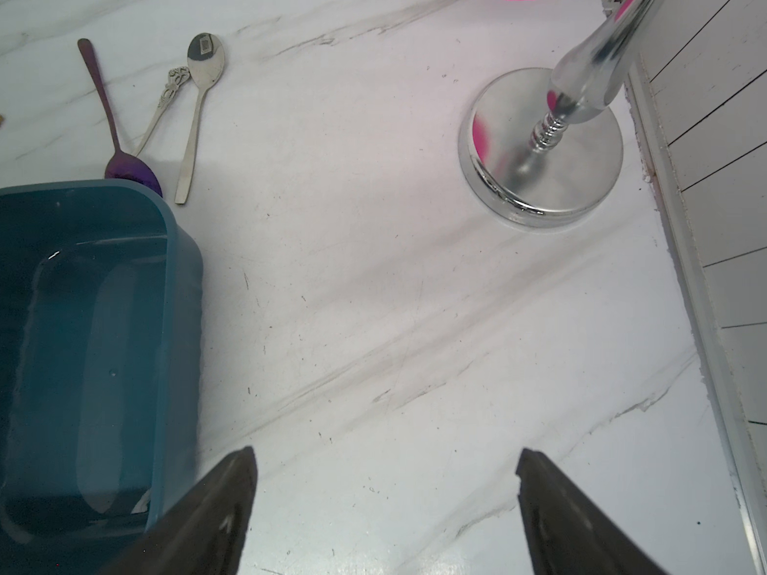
How far ahead of the fingertips, along the gripper's axis, is the silver spoon at pixel (205, 51) (centimeters)? A rough figure will do. Tell me briefly.
Answer:
About 32 cm, forward only.
how much left or right till im lined up with the dark shiny spoon at pixel (123, 167)
(in centimeters) A rough figure will do. Tell me briefly.
Answer:
23 cm to the left, approximately.
Is it a move to the right to line the TCP up with the silver spoon at pixel (205, 51)?
Answer:
no
If the hand keeps moving straight where it points, how far until the fingertips are level with the dark shiny spoon at pixel (123, 167) (centimeters)? A rough figure will do. Tell me briefly.
Answer:
Approximately 23 cm.
